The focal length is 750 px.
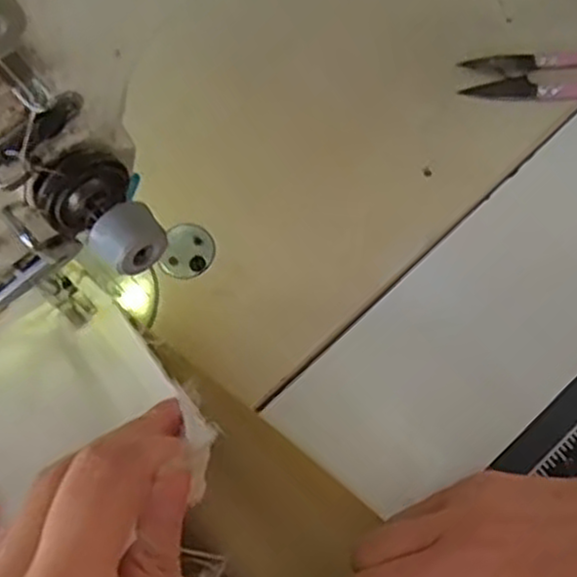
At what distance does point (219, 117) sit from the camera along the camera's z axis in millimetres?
356

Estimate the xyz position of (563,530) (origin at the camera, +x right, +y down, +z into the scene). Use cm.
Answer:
(8.8, 7.8, 22.7)

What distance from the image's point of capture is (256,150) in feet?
1.141

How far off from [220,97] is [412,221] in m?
0.107

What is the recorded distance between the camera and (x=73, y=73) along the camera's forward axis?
0.189 meters

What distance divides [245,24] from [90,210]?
0.195m

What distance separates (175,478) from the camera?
21.0cm

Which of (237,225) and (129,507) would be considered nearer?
(129,507)

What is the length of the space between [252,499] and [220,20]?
0.223 metres

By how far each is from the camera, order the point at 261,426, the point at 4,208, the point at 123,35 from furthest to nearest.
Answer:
the point at 261,426 → the point at 4,208 → the point at 123,35

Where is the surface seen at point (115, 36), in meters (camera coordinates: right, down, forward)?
(-0.039, -0.058, 0.189)

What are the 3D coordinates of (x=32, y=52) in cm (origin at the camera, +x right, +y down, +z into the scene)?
(-5.4, -5.0, 17.7)

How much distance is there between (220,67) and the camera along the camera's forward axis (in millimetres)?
367

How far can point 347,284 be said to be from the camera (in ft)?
1.047

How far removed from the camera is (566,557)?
21.8 cm

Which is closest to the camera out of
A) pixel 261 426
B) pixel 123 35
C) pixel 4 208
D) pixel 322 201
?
pixel 123 35

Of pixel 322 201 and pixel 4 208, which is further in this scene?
pixel 322 201

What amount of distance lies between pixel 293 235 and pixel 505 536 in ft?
0.526

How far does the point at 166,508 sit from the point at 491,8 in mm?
274

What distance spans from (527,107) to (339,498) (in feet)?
0.624

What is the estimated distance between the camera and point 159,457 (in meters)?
0.210

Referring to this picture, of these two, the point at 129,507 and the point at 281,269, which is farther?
the point at 281,269

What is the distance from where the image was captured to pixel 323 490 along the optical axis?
29.2 cm
